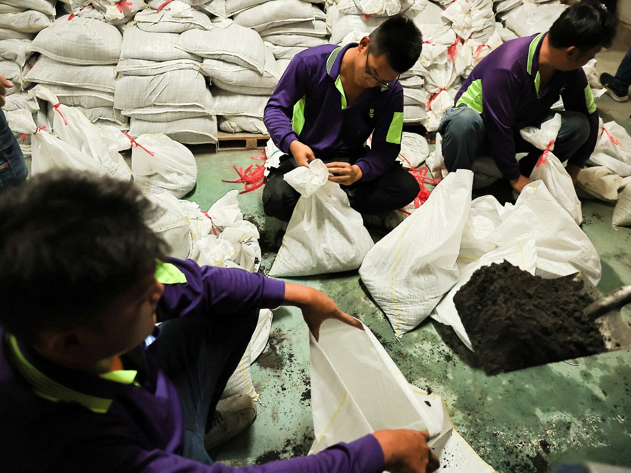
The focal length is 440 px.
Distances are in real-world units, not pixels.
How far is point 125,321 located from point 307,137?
4.82ft

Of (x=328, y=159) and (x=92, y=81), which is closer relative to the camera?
(x=328, y=159)

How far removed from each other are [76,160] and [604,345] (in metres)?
2.09

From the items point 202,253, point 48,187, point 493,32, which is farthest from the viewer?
point 493,32

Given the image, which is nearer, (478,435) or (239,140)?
(478,435)

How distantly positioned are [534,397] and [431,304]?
18.3 inches

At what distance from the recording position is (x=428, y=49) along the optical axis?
2.64 metres

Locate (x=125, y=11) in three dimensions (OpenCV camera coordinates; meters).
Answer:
(-1.05, -1.25, 2.44)

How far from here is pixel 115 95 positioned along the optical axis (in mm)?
2341

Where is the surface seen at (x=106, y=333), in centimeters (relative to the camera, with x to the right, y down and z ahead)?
(-28, 13, 60)

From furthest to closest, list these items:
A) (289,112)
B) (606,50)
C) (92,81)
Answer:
1. (606,50)
2. (92,81)
3. (289,112)

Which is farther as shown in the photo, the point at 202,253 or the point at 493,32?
the point at 493,32

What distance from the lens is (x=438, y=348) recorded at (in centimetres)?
163

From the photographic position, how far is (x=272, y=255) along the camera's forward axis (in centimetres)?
195

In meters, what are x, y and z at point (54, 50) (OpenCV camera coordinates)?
(-1.37, -0.98, 2.32)

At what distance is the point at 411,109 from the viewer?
266cm

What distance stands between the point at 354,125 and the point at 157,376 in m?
1.35

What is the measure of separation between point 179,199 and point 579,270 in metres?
1.83

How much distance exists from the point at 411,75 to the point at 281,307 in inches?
66.3

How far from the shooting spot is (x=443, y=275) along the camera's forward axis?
165cm

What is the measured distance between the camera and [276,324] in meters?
1.66

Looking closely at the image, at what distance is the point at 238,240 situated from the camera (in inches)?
68.0

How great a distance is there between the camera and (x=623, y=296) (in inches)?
46.2
